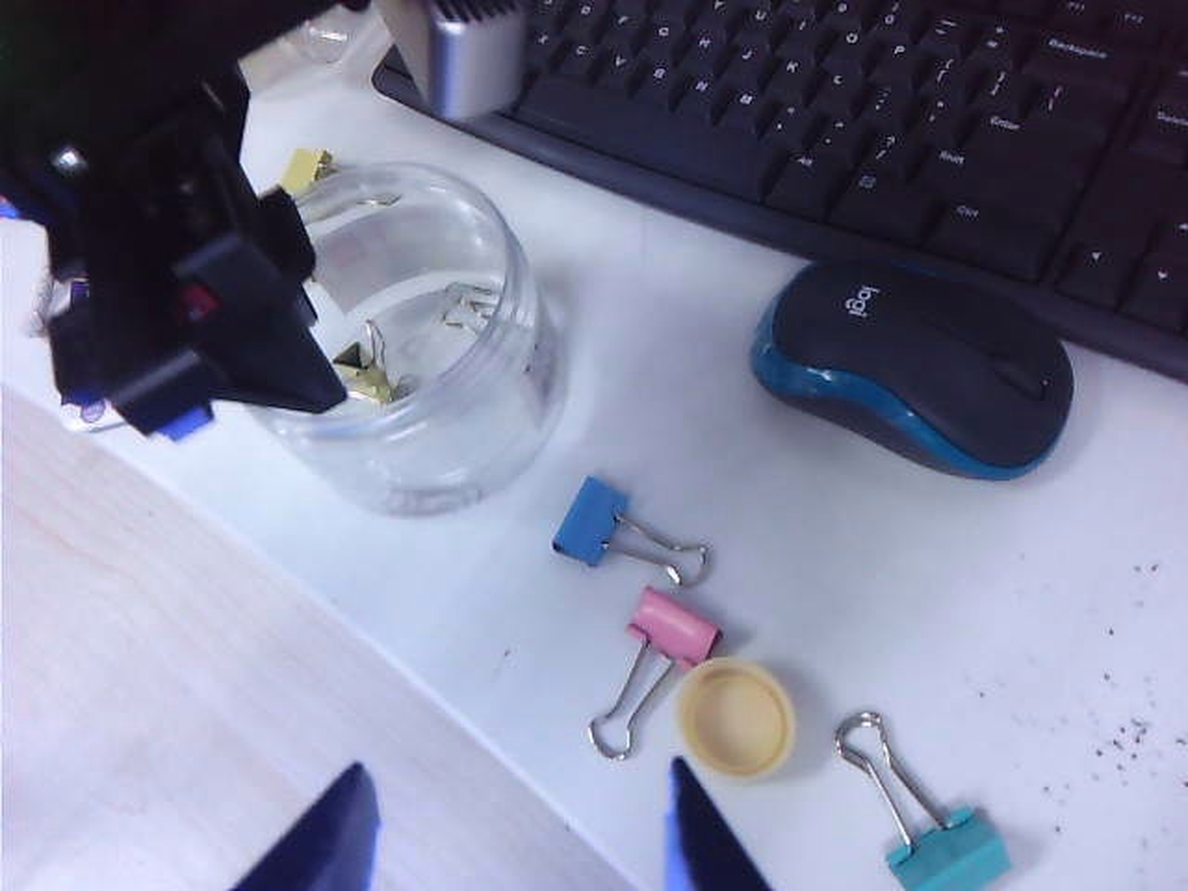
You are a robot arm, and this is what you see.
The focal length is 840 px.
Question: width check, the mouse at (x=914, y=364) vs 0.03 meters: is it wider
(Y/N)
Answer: Y

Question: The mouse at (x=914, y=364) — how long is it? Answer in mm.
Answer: 94 millimeters

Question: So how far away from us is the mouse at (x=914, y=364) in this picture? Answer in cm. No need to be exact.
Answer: 25 centimeters

